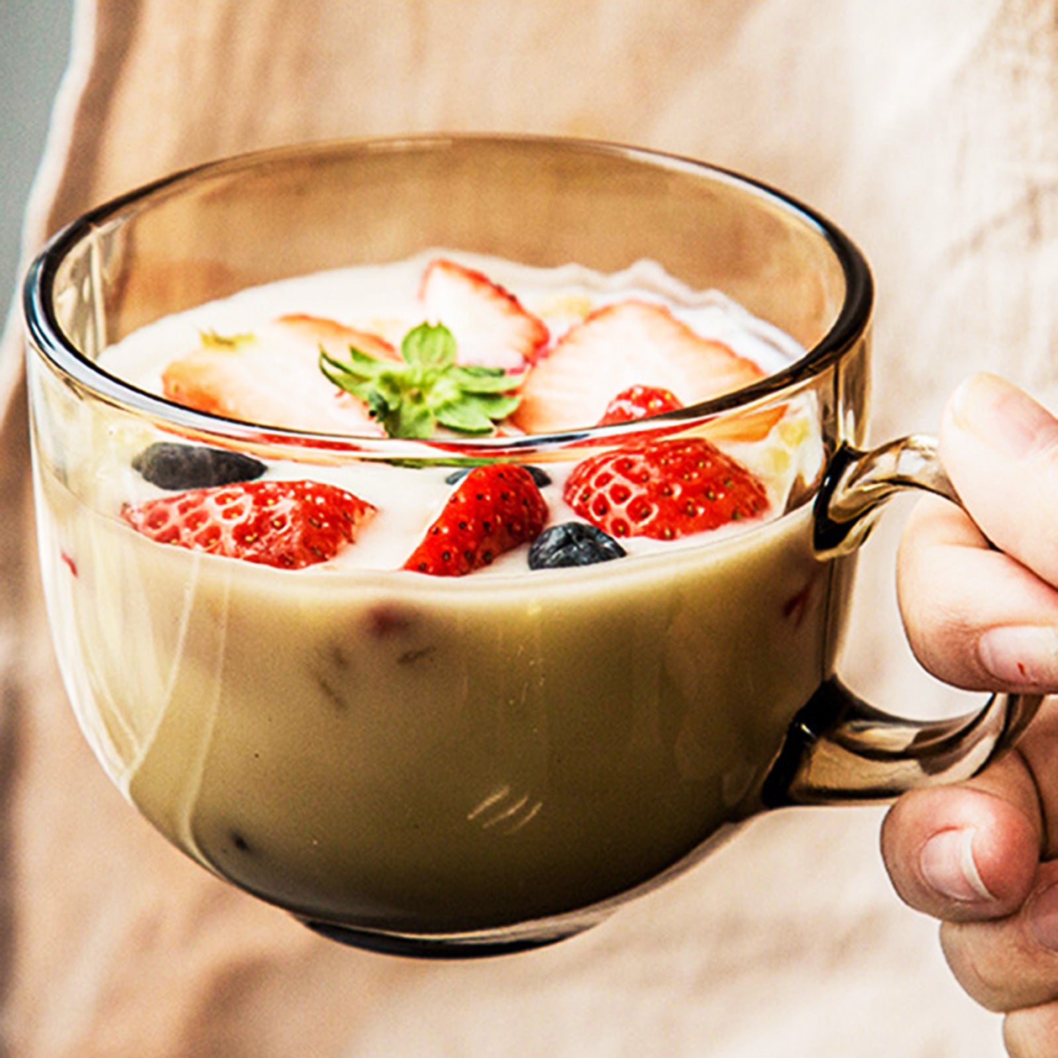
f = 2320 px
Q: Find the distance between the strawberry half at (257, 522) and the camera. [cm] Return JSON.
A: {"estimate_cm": 29.3}
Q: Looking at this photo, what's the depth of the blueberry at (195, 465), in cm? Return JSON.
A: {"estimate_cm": 29.5}
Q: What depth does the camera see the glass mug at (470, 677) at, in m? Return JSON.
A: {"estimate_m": 0.293}
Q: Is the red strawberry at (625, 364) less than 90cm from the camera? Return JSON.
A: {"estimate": true}
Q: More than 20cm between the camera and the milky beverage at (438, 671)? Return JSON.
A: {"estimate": true}
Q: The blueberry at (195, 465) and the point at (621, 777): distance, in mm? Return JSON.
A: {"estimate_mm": 69}
